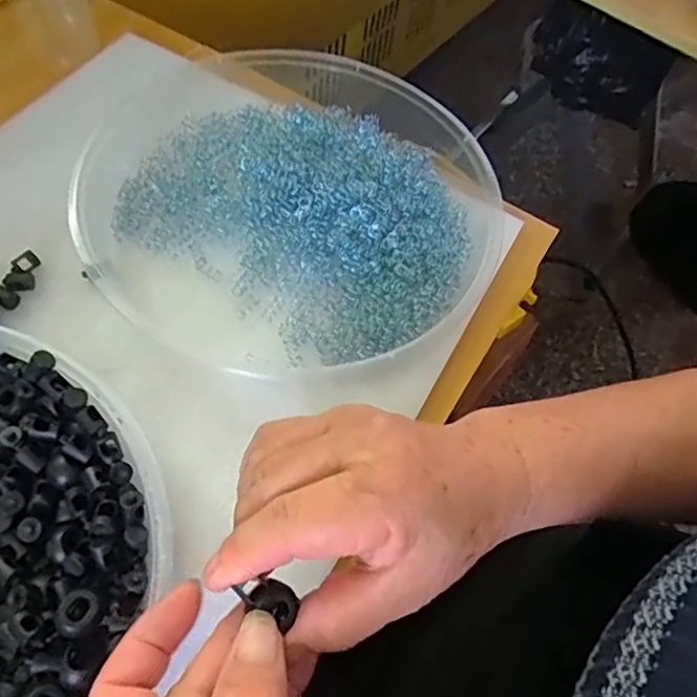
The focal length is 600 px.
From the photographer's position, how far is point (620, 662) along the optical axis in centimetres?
18.9

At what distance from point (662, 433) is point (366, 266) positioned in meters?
0.179

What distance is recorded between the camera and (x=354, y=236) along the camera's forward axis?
0.365 meters

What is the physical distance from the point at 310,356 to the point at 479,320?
32.2cm

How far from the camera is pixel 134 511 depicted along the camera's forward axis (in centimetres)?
25.4

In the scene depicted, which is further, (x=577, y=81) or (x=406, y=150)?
(x=577, y=81)

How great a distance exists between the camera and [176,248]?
36.2cm

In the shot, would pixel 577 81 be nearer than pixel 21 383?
No

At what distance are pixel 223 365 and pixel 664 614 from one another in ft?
0.743

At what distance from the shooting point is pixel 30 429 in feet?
0.884

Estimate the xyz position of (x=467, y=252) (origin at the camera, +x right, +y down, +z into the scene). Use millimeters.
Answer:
(73, -59, 370)

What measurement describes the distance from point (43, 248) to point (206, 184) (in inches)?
4.09

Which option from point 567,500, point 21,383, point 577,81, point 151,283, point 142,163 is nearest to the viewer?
point 567,500

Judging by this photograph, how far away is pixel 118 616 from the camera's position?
0.238 metres

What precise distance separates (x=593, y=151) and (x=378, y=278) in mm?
1629

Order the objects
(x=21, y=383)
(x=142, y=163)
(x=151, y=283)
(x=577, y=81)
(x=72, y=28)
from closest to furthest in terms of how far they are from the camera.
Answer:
1. (x=21, y=383)
2. (x=151, y=283)
3. (x=142, y=163)
4. (x=72, y=28)
5. (x=577, y=81)

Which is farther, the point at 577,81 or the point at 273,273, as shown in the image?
the point at 577,81

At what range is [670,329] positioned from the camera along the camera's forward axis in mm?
1283

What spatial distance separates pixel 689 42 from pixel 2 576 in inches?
30.92

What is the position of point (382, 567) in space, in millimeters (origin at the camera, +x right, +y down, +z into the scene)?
(12, 74, 204)

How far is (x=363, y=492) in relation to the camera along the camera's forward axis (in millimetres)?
192

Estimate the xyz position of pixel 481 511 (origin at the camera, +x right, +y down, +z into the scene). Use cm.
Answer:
(4.7, 5.8, 21.3)

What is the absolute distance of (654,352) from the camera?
47.85 inches
